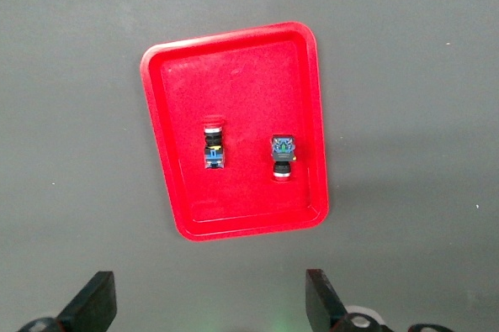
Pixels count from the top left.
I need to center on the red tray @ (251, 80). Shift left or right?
Right.
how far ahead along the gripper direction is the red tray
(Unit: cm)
About 37.0 cm.
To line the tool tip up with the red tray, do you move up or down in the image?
Up.
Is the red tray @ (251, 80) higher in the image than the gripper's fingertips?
Yes.
